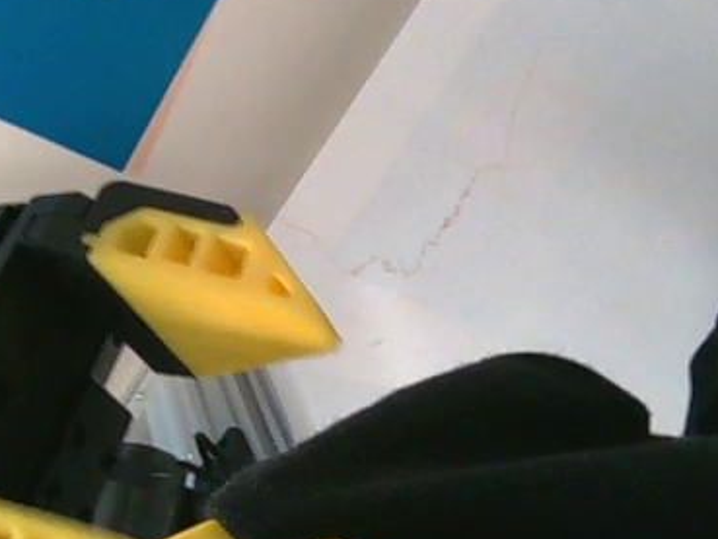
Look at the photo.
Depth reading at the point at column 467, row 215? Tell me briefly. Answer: Depth: 51.0 cm.
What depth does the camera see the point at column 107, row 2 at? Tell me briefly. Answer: That's 62.0 cm.
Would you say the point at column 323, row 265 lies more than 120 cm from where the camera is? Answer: no
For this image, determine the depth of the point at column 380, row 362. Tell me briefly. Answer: Looks like 52.4 cm.
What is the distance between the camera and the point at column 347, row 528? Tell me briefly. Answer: About 8.7 cm.
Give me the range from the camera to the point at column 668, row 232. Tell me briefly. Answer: It's about 39.7 cm away.
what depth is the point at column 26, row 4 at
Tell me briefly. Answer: Depth: 59.5 cm.
